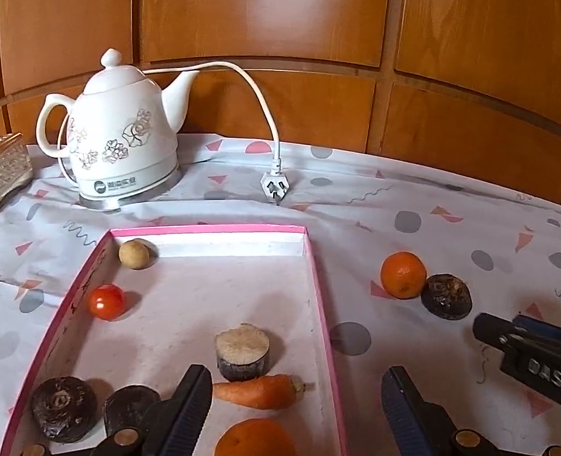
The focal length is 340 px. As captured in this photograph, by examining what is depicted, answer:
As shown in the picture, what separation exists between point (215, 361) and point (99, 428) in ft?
0.29

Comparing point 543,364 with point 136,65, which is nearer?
point 543,364

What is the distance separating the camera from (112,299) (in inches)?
8.70

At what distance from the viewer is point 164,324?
22.7 centimetres

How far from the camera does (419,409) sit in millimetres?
75

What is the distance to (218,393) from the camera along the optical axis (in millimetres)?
175

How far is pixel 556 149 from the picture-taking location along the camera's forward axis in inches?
16.17

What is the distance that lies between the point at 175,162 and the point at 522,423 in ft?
1.57

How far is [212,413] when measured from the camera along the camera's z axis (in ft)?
0.56

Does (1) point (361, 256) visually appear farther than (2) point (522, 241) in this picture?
No

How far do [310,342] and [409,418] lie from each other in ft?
0.48

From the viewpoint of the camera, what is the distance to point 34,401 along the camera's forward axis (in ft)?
0.45

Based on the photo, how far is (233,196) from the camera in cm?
39.5

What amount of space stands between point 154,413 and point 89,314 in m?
0.19

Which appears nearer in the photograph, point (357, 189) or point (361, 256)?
point (361, 256)

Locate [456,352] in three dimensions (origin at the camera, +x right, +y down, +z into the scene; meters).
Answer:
(0.135, 0.092, 0.218)

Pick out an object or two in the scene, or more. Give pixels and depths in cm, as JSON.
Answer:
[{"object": "small potato", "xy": [135, 255], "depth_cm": 27.1}, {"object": "white electric kettle", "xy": [124, 136], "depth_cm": 34.7}, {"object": "pink-rimmed tray", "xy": [280, 301], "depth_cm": 25.0}, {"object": "carrot", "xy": [260, 391], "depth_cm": 16.8}, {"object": "cut dark root", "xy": [242, 354], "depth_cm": 18.0}, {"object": "tomato", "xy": [108, 303], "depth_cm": 21.9}]

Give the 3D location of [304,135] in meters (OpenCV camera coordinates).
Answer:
(0.035, -0.142, 0.494)
